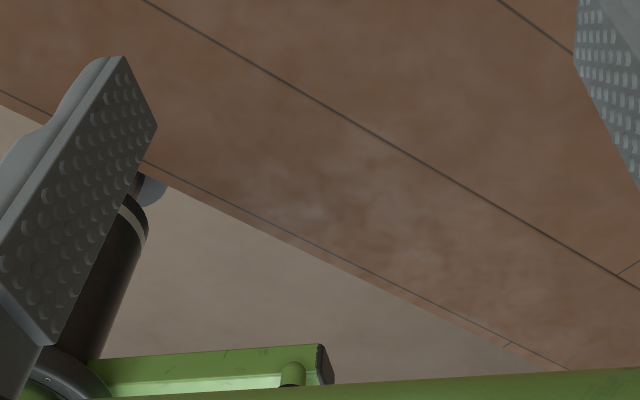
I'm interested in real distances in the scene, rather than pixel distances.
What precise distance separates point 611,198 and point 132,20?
422 mm

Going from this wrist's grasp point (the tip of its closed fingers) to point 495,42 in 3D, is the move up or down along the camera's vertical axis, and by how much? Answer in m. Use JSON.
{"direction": "up", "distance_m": 0.080}

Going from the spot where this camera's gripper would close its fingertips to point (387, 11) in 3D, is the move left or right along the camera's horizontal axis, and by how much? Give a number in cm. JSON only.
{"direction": "right", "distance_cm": 4.2}

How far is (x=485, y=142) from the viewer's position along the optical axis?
1.600ft

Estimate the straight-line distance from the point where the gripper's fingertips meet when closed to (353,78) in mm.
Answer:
320

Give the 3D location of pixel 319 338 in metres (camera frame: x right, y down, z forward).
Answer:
(-0.002, 0.456, 1.953)

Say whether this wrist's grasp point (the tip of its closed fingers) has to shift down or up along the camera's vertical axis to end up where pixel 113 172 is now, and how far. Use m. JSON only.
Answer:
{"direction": "down", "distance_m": 0.028}

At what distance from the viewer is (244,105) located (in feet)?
1.57

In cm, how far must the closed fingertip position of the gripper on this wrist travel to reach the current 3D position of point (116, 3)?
34.2

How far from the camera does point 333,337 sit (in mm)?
1944

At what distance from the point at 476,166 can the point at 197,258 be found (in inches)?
52.48

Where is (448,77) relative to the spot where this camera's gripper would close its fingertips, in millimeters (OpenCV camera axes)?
(92, -59, 308)

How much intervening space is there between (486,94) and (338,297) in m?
1.40

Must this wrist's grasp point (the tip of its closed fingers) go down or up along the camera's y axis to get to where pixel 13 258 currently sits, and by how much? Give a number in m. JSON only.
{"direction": "down", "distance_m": 0.044}

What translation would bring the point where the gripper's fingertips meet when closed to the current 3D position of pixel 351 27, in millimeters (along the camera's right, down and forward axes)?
(17, -91, 286)

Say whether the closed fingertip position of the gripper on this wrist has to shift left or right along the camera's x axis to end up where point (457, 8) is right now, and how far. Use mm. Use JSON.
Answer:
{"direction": "right", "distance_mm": 90}

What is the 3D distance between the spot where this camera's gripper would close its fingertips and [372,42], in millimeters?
306

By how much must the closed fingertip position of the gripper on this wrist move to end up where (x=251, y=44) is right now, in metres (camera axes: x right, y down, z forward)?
(-0.057, -0.082, 0.300)

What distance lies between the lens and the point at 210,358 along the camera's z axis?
1.464 feet

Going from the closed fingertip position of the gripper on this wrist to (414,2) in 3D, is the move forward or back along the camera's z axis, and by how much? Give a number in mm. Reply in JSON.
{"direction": "forward", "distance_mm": 271}
